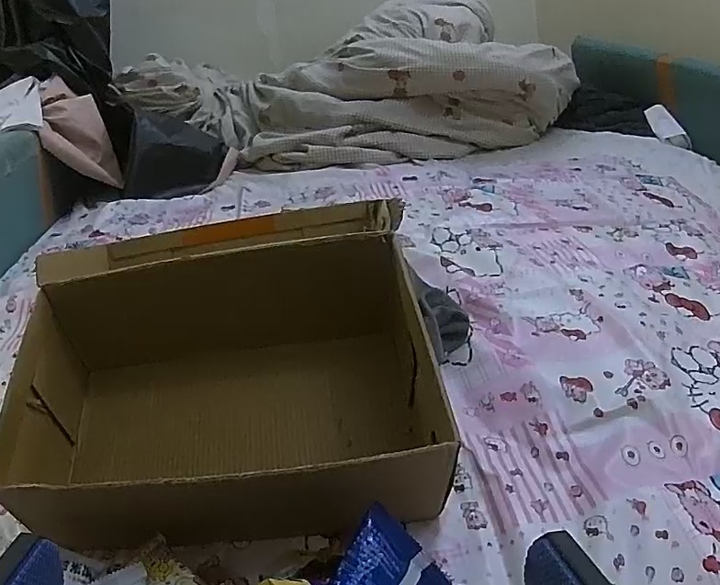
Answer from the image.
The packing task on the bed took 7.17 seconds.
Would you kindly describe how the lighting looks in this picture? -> The lighting is rather dim and soft, with the inside of the box in shadow.
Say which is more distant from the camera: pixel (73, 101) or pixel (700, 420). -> pixel (73, 101)
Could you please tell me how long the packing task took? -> 7.17 seconds
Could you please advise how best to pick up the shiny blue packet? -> Grip it gently, without crushing it.
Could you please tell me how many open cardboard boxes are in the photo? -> There is one open cardboard box.
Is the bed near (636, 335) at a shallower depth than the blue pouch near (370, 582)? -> no
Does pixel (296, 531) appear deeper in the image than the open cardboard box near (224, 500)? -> yes
